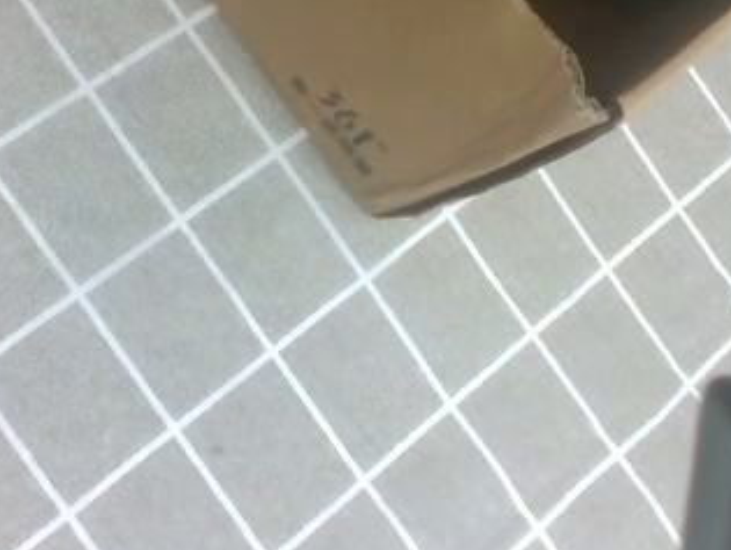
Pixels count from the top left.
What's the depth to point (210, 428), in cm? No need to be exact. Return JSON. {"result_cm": 40}
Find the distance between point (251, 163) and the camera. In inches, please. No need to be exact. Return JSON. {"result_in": 17}
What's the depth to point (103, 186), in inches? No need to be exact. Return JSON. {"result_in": 16}
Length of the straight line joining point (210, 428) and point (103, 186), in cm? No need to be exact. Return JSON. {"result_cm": 8}
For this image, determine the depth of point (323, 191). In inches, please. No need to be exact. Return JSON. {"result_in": 17}
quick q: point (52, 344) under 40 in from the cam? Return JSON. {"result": true}
